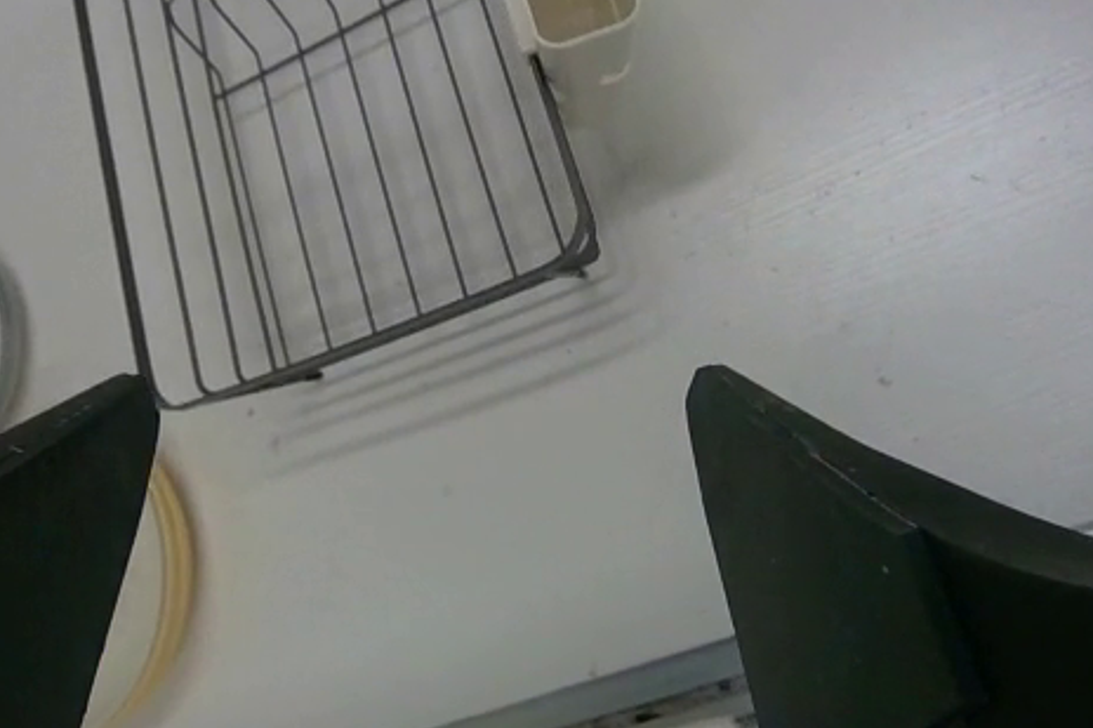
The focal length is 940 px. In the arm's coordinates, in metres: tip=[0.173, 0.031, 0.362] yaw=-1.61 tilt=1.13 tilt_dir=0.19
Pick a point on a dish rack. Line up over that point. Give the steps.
Dish rack: at (340, 173)
Going straight down, the gripper lands at: (752, 435)
Gap right in the picture ≈ -0.234 m
Gap up in the picture ≈ 0.164 m
Picture right, in the arm's axes = (cos(yaw), sin(yaw)) = (cos(-1.61), sin(-1.61)) = (-0.039, -0.999)
Picture up, in the arm's axes = (-sin(yaw), cos(yaw)) = (0.999, -0.039)
Move = gap right × picture right + gap up × picture up = -0.234 × (-0.039, -0.999) + 0.164 × (0.999, -0.039) = (0.173, 0.227) m
Goal = tip + move = (0.173, 0.031) + (0.173, 0.227) = (0.346, 0.258) m
Distance to move = √(0.173² + 0.227²) = 0.285 m
Lined up before the move (within 0.02 m)? 0.285 ≥ 0.02, so no
